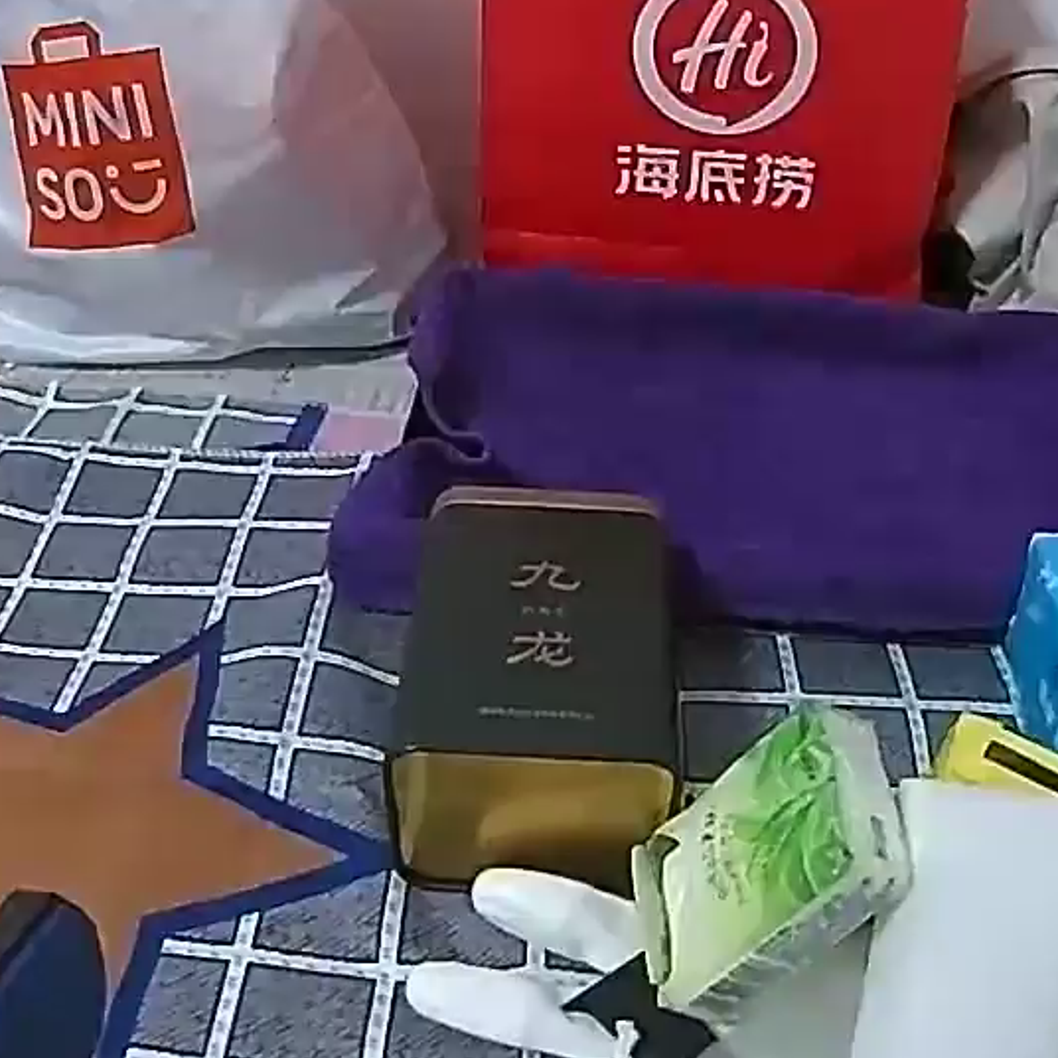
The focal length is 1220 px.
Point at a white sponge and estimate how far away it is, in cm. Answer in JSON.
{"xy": [980, 942], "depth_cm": 26.6}
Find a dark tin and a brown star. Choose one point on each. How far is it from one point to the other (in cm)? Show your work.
Dark tin: at (537, 689), depth ≈ 33.3 cm
Brown star: at (79, 826), depth ≈ 35.1 cm
Offset across the image ≈ 15.5 cm
Depth offset = 35.1 - 33.3 = 1.8 cm
Straight-line distance = √(offset across the image² + depth offset²) = √(15.5² + 1.8²) = 15.6 cm
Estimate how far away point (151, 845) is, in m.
0.349
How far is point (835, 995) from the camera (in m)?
0.295
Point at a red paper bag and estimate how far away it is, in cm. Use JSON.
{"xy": [735, 34], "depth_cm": 52.3}
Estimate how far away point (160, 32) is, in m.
0.434
